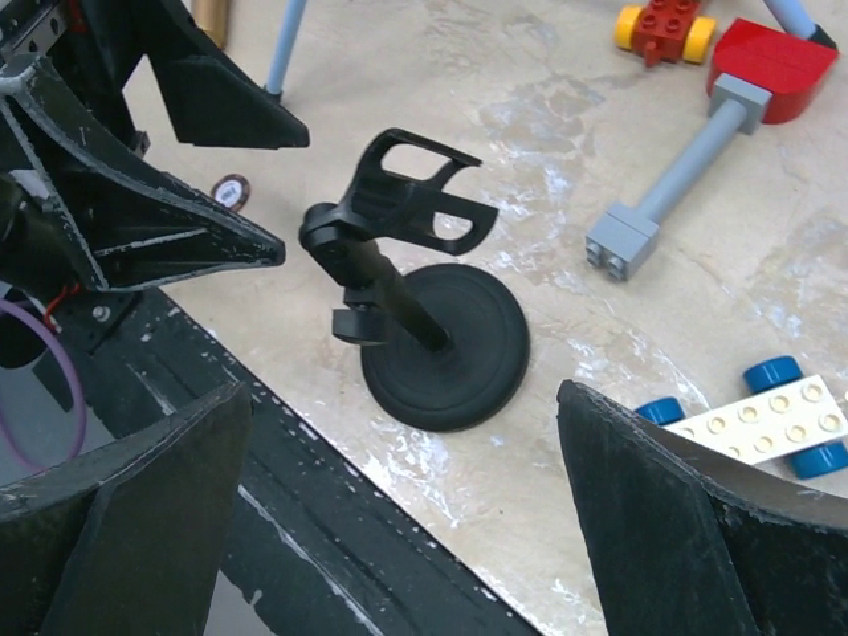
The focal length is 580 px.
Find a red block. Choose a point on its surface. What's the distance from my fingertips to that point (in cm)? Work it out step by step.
Where the fingertips would meet: at (398, 427), depth ≈ 14.8 cm
Red block: at (763, 56), depth ≈ 34.5 cm
Forward = object depth − fingertip depth = 34.5 − 14.8 = 19.7 cm
Right of the fingertips ≈ 21.9 cm
Down from the fingertips ≈ -19.0 cm
Straight-line distance = √(forward² + right² + down²) = √(19.7² + 21.9² + (-19.0)²) = 35.1 cm
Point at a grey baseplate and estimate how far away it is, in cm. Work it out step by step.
Location: (623, 235)
Edge pixels: (599, 267), (752, 85)
Apparent size = √((752 − 599)² + (267 − 85)²) = 238 px
Actual size ≈ 14.0 cm
Depth = focal length × actual size ÷ apparent size = 580 × 14.0 ÷ 238 = 34.1 cm
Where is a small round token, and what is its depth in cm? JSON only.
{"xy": [232, 188], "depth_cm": 49.7}
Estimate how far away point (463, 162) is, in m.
0.228
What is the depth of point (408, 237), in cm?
22.9
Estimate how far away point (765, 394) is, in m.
0.295
